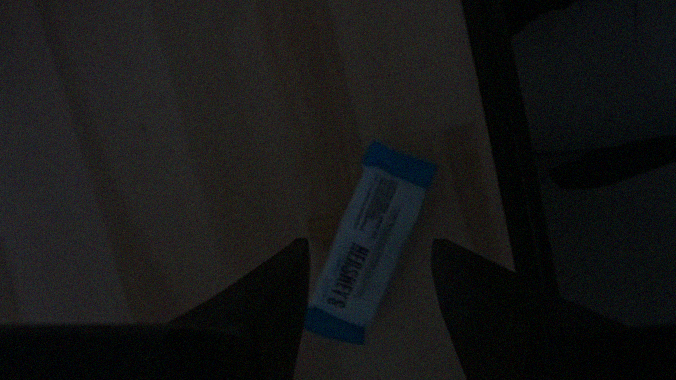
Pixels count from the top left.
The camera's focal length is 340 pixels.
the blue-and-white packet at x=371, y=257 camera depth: 15.3 cm
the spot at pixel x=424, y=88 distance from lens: 16.2 cm
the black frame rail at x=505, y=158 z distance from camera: 16.8 cm
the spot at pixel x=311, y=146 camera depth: 15.9 cm
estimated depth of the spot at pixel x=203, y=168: 15.5 cm
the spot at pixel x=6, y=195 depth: 14.9 cm
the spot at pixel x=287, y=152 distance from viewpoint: 15.8 cm
